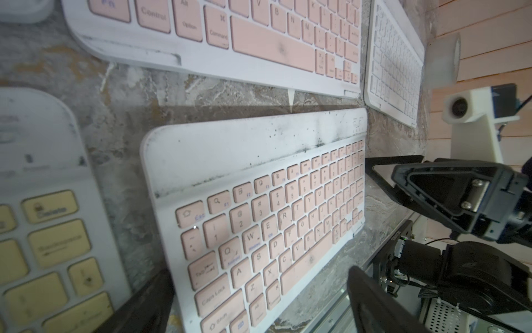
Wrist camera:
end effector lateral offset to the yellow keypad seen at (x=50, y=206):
left by 8.2 centimeters
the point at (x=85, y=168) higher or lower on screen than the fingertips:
higher
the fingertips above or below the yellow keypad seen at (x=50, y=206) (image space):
below
